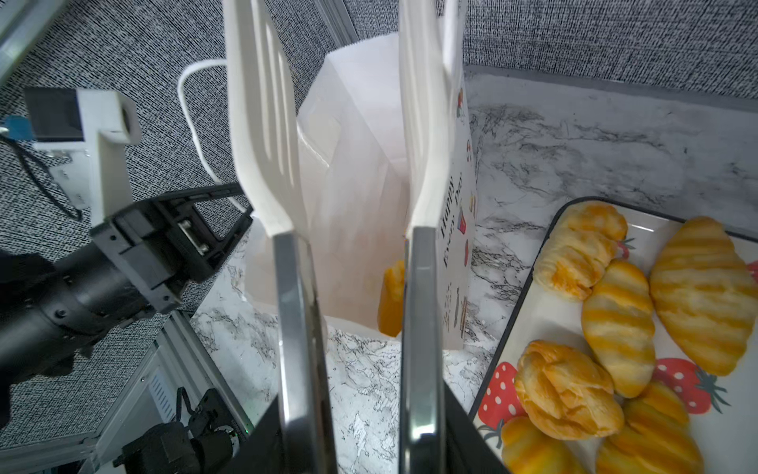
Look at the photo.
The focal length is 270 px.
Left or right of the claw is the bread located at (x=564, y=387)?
I'm going with right.
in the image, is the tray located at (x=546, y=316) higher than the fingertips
Yes.
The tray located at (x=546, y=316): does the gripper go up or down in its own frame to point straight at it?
For pointing at the tray located at (x=546, y=316), the required vertical shift in the tool frame is down.
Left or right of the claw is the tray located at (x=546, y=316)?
I'm going with right.
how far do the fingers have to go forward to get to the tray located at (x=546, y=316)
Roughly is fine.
Roughly 7 in.
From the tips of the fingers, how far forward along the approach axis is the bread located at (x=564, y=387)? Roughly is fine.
The bread located at (x=564, y=387): 4 in.
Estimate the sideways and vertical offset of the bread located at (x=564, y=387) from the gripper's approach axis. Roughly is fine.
Move the gripper 8 in right and 7 in down.
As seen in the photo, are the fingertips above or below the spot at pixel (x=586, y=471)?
The fingertips appear above the spot at pixel (x=586, y=471) in the photo.
